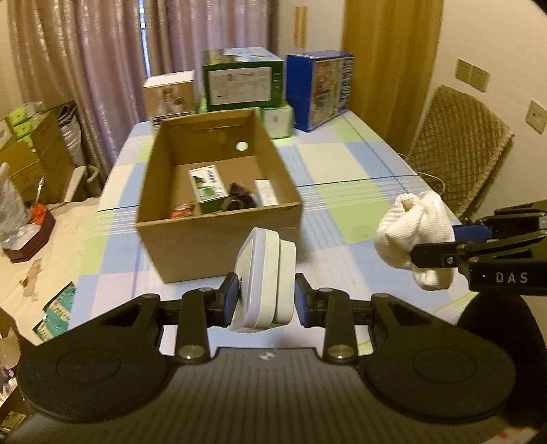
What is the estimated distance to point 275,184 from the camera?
443 mm

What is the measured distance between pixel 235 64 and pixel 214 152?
0.739 feet

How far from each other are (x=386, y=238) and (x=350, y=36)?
2.874 feet

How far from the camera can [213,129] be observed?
548 mm

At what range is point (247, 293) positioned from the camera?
13.4cm

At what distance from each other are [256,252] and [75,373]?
4.30 inches

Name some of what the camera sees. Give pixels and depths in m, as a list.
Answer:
- quilted tan chair (457, 143): 0.780 m
- white small carton (169, 94): 0.568 m
- pinkish curtains (85, 51): 1.006 m
- green printed carton (242, 81): 0.565 m
- blue printed carton (323, 91): 0.678 m
- open brown cardboard box (218, 239): 0.321 m

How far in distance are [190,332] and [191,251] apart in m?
0.27

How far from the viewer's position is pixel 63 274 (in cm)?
63.7

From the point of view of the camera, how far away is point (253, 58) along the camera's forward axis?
0.56 meters

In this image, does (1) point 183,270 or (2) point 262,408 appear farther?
(1) point 183,270

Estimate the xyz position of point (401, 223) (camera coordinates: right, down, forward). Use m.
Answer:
(0.096, 0.005, 0.165)

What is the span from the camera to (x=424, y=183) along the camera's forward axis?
574 millimetres

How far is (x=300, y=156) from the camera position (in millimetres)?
633

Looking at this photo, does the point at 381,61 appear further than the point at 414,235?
Yes

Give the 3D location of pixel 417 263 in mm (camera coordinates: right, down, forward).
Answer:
(117, 36, 171)

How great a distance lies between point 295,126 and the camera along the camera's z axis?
2.436ft

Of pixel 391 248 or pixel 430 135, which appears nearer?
pixel 391 248
